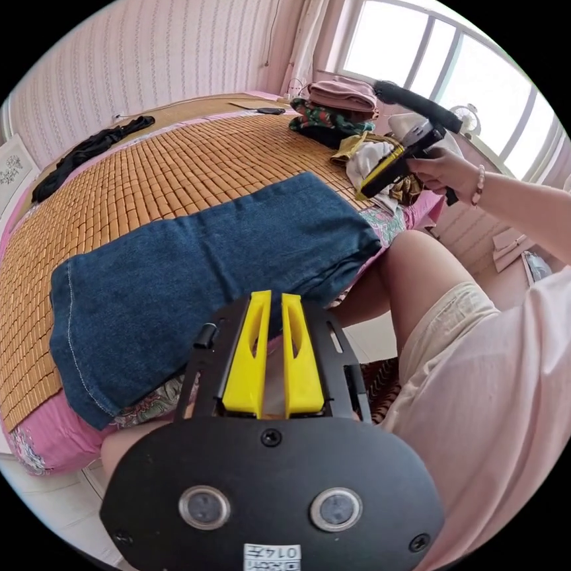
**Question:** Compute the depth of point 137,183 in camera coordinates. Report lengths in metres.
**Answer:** 0.341m

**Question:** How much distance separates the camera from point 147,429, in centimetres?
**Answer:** 16.8cm

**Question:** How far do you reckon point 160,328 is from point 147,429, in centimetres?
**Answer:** 15.6cm

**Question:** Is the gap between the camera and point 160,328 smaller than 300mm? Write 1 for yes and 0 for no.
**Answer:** 1

